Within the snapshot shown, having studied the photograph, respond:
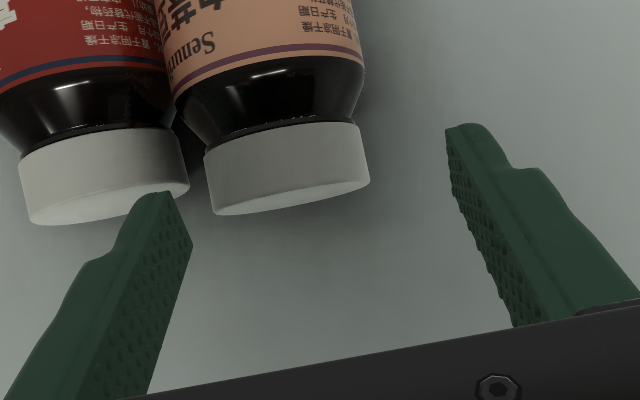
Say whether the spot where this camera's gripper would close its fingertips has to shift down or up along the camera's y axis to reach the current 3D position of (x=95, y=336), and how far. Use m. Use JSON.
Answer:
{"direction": "down", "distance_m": 0.028}

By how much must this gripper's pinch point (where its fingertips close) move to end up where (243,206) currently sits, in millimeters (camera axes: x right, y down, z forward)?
(-22, 5, 23)

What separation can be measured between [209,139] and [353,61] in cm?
5.2

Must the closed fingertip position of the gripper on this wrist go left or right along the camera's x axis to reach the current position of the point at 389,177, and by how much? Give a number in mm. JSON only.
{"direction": "right", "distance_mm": 30}

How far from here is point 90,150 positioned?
168 millimetres

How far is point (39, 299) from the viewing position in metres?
0.229

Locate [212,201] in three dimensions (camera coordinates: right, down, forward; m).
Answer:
(-0.035, 0.000, 0.177)

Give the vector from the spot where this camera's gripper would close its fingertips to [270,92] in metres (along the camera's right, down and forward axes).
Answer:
(-0.012, -0.029, 0.007)

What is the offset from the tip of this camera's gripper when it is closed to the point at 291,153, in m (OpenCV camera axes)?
(-0.006, -0.011, 0.007)

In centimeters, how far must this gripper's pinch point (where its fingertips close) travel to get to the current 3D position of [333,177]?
1.3

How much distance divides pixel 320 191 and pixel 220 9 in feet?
0.208

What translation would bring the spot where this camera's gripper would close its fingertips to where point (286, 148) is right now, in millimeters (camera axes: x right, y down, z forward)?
(-8, -12, 7)

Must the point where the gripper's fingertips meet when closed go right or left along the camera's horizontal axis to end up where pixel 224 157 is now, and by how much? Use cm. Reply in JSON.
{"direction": "left", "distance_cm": 2.7}

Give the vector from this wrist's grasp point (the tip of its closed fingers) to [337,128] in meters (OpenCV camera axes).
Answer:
(0.008, -0.019, 0.015)

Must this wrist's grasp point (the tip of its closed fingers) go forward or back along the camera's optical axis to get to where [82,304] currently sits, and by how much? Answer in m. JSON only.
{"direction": "back", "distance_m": 0.041}

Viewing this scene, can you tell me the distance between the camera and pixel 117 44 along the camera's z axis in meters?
0.173

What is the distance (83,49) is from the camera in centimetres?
16.7

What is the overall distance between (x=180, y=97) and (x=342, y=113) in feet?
0.169

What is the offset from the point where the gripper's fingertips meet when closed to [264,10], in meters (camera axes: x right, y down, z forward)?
(-0.014, -0.052, 0.005)

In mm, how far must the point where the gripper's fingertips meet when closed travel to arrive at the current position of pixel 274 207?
52
